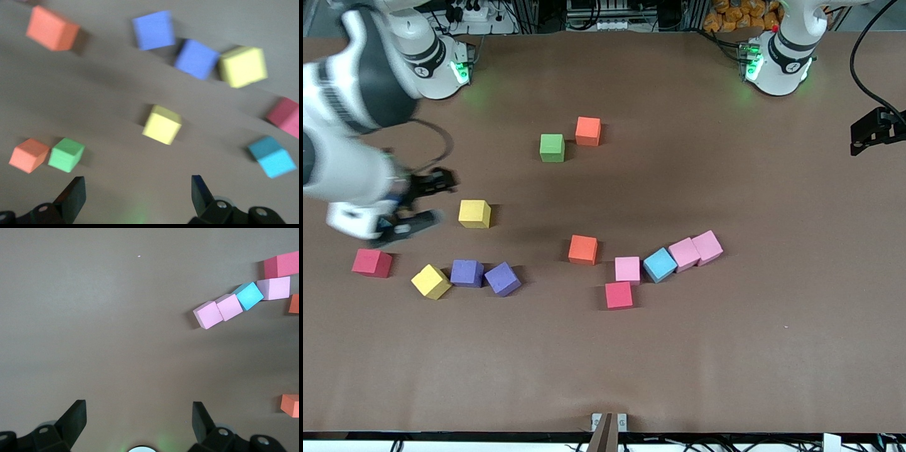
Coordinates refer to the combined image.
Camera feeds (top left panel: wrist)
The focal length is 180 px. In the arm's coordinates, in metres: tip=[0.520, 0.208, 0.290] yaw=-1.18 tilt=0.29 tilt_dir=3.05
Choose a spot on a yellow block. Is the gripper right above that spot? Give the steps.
Yellow block: pixel (161, 124)
Where the gripper would land: (161, 93)
Offset right in the image ~ 0.004 m
Offset up in the image ~ -0.055 m
Image right, in the arm's axes = (cos(yaw), sin(yaw)) = (cos(-1.18), sin(-1.18)) = (0.381, -0.925)
Image up, in the arm's axes = (-sin(yaw), cos(yaw)) = (0.925, 0.381)
Move = offset right * image right + offset up * image up = 0.004 * (0.381, -0.925) + (-0.055) * (0.925, 0.381) = (-0.049, -0.025) m
Target = tip + move = (0.520, 0.208) + (-0.049, -0.025) = (0.471, 0.183) m
Distance to move = sqrt((-0.049)**2 + (-0.025)**2) = 0.055 m
Lined up (within 0.02 m)? 0.055 >= 0.02, so no
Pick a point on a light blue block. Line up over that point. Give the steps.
Light blue block: pixel (272, 156)
Where the gripper would land: (161, 93)
Offset right in the image ~ 0.251 m
Offset up in the image ~ -0.123 m
Image right, in the arm's axes = (cos(yaw), sin(yaw)) = (cos(-1.18), sin(-1.18)) = (0.381, -0.925)
Image up, in the arm's axes = (-sin(yaw), cos(yaw)) = (0.925, 0.381)
Move = offset right * image right + offset up * image up = 0.251 * (0.381, -0.925) + (-0.123) * (0.925, 0.381) = (-0.018, -0.279) m
Target = tip + move = (0.520, 0.208) + (-0.018, -0.279) = (0.502, -0.071) m
Distance to move = sqrt((-0.018)**2 + (-0.279)**2) = 0.280 m
Lined up to begin with (within 0.02 m)? 0.280 >= 0.02, so no
